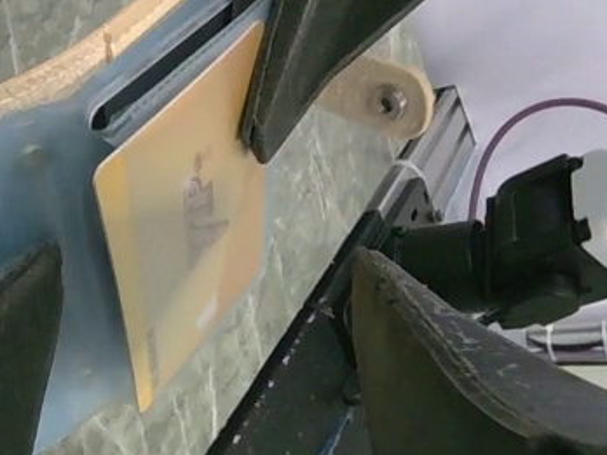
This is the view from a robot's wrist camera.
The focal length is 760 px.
what's the real distance the tan credit card near 182,246 to the spot at pixel 259,285
No need to be exact. Answer: Close to 24 centimeters.
Find the depth of the spot at pixel 79,361. No need to be exact. Answer: About 16 centimeters from the camera.
Guess how far the tan credit card near 182,246 is from the lens. No need to be exact. Answer: Roughly 16 centimeters.
